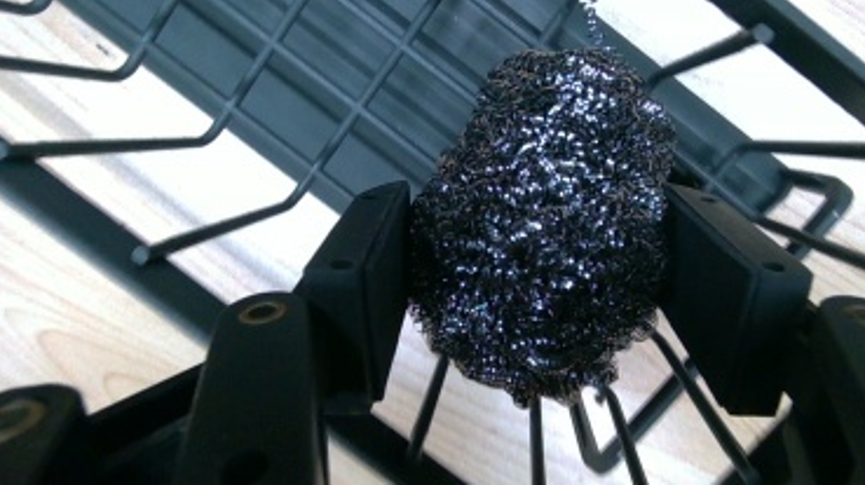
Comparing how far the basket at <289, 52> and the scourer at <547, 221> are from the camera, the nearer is the scourer.
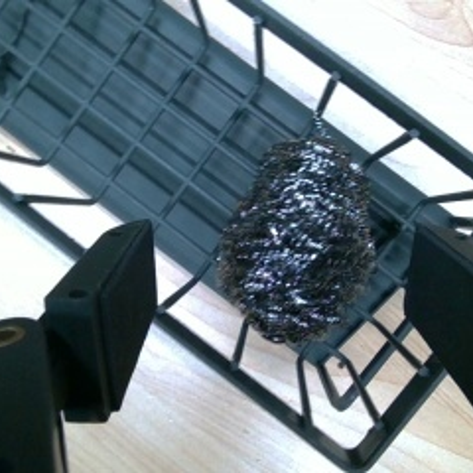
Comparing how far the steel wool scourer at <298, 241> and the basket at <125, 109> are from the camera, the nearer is the steel wool scourer.
